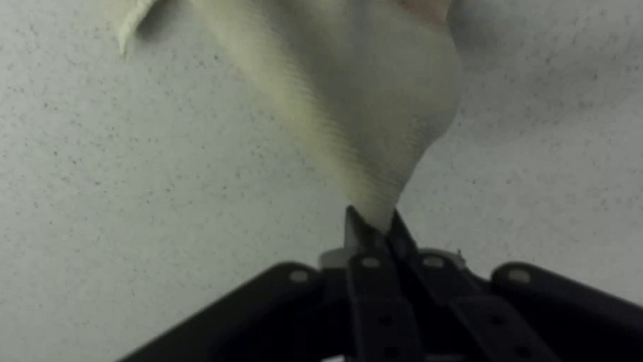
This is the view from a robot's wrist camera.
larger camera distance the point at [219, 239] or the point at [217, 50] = point at [219, 239]
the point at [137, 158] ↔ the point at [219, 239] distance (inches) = 3.1
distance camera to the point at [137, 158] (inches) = 11.4
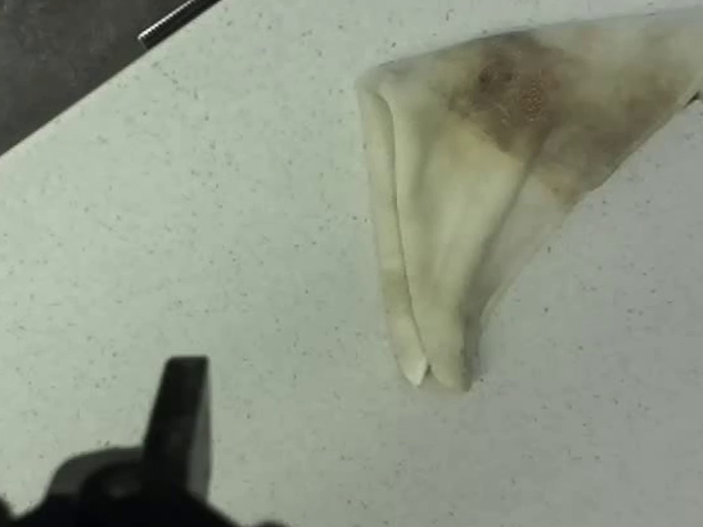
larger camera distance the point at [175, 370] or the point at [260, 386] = point at [260, 386]
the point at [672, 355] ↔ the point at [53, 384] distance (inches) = 14.6
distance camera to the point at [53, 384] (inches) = 20.9
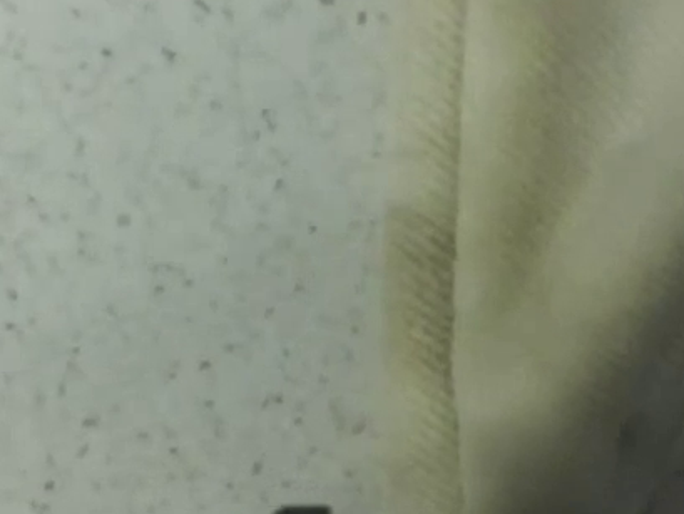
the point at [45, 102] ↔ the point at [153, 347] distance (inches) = 1.8
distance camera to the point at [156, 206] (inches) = 8.4
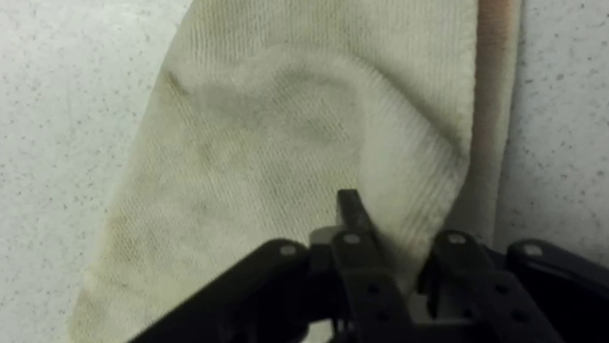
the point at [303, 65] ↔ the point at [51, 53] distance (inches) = 5.6
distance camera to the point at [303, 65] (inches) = 7.5
